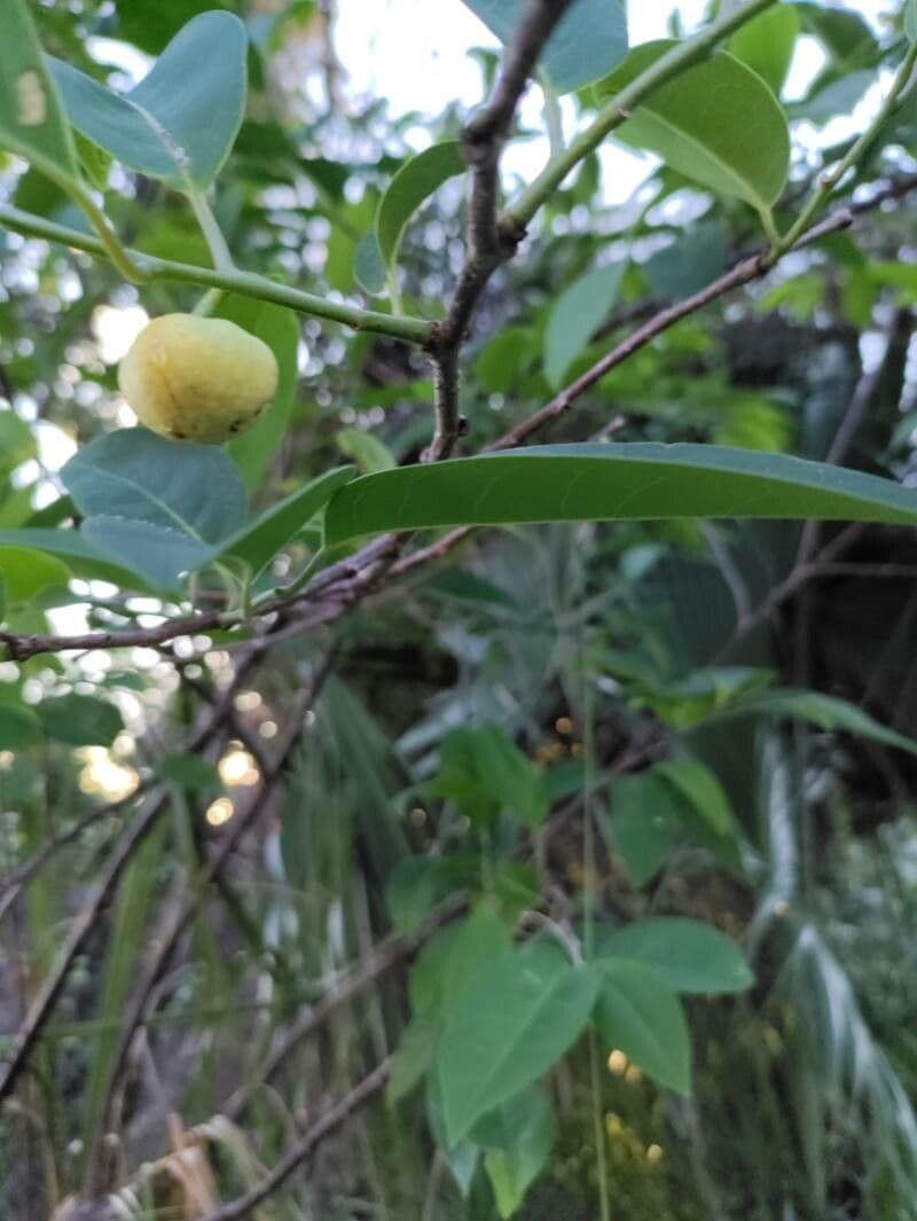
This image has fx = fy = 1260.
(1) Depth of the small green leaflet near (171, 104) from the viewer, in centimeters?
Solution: 25.0 centimeters
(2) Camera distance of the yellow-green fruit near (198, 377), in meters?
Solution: 0.225 meters
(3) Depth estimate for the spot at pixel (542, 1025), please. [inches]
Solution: 13.1 inches
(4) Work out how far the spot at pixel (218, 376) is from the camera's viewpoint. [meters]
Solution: 0.226 meters
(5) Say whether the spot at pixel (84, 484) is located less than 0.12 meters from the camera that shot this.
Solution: no
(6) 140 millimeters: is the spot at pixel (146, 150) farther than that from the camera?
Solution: yes
